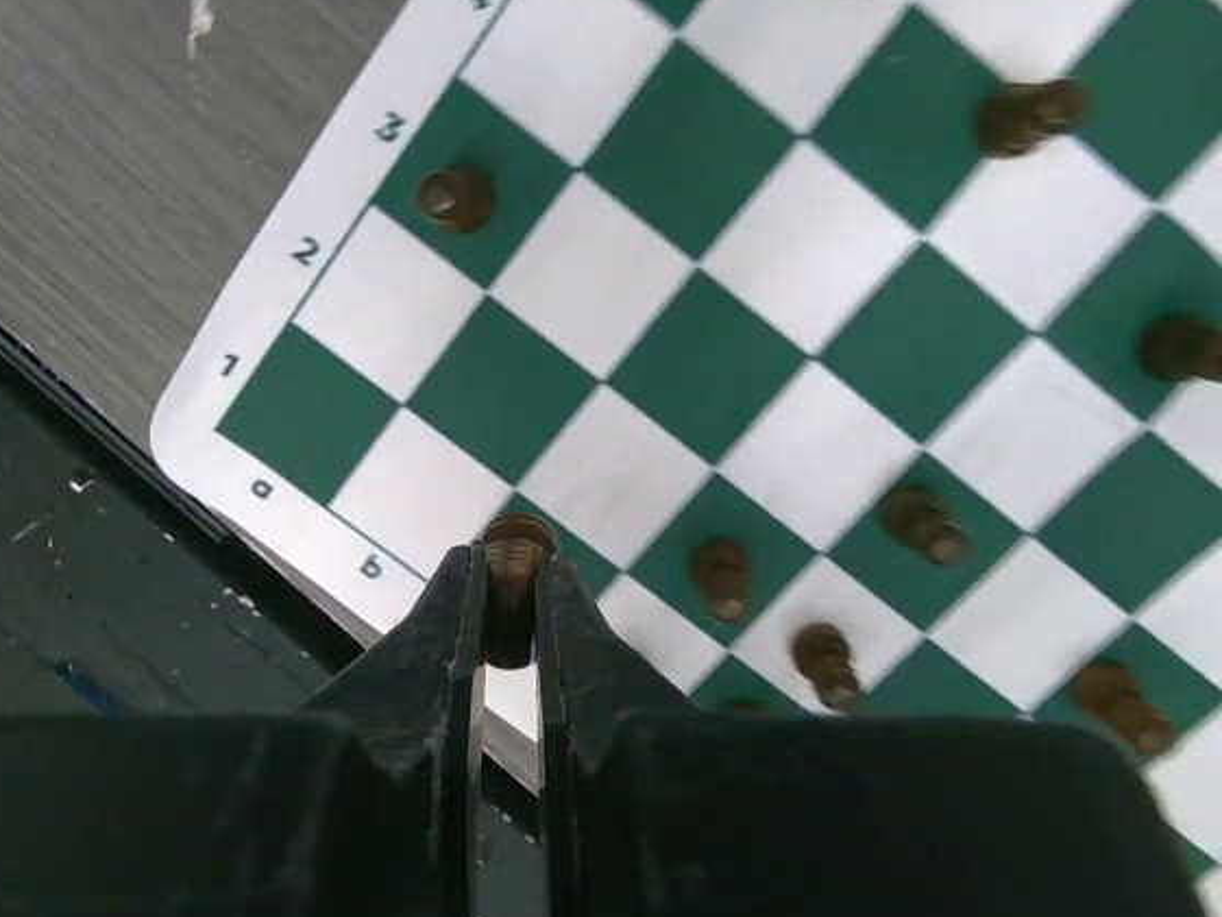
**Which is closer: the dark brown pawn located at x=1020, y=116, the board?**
the dark brown pawn

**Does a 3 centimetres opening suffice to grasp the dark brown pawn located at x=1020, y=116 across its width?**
yes

